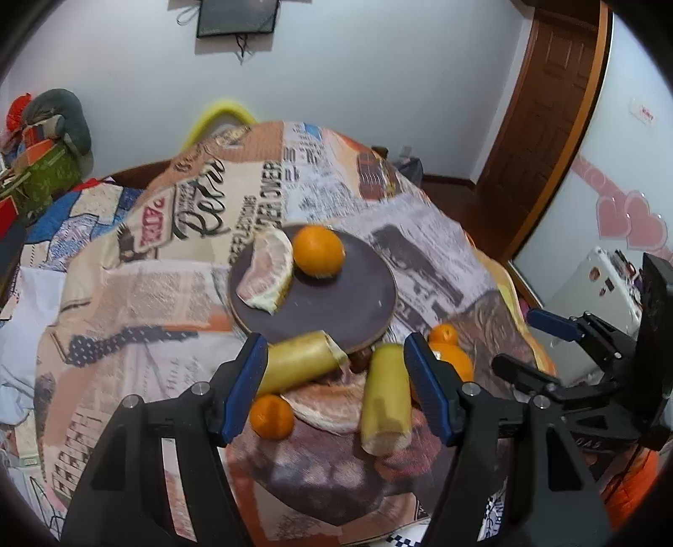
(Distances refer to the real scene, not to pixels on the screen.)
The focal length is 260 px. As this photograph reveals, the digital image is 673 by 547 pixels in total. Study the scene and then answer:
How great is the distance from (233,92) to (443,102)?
4.707 feet

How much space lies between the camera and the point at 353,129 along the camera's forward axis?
1.514 meters

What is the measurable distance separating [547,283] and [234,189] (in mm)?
1502

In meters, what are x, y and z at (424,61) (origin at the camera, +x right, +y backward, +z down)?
(0.571, -1.211, -1.379)

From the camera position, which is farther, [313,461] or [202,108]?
[202,108]

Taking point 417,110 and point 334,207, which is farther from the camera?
point 417,110

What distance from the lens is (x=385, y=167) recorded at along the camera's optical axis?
633 millimetres

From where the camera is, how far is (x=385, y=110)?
1454 millimetres

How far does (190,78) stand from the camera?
0.909 metres

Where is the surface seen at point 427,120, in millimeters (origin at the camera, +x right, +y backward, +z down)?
(661, -1590, -1115)

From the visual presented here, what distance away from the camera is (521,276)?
122.7cm

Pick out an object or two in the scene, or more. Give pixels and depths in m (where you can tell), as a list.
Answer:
- small mandarin [271,416]: 0.170 m
- pomelo wedge [268,271]: 0.284 m
- newspaper-print cloth [189,273]: 0.273 m
- pomelo slice [332,401]: 0.198 m
- door [543,126]
- dark round plate [336,302]: 0.296 m

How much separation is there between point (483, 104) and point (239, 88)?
6.107 feet

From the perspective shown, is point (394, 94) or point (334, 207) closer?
point (334, 207)

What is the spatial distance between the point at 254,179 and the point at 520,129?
2.157m

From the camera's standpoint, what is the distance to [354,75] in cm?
121.6

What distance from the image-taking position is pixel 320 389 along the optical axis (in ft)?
0.688

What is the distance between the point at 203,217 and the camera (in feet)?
1.250
